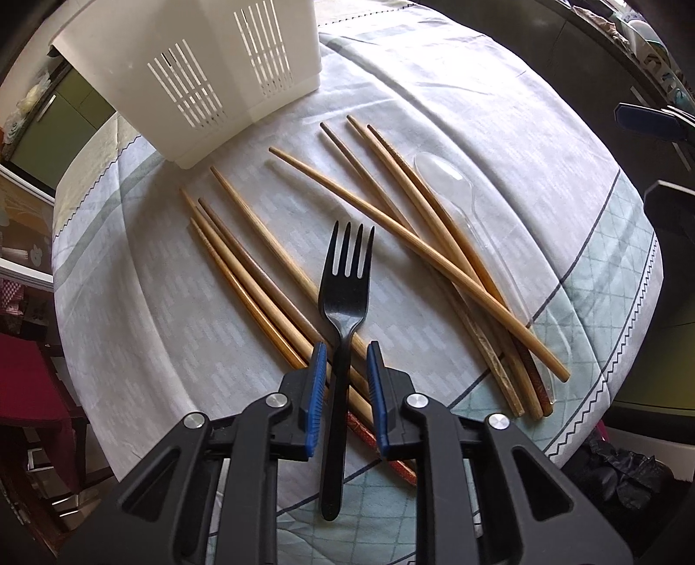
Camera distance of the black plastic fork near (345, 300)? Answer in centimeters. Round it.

Around 14 cm.

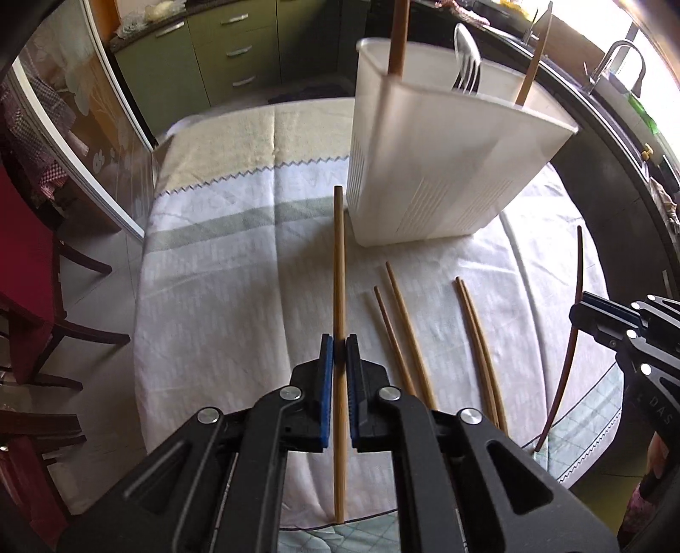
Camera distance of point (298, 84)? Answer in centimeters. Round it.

Around 137 cm.

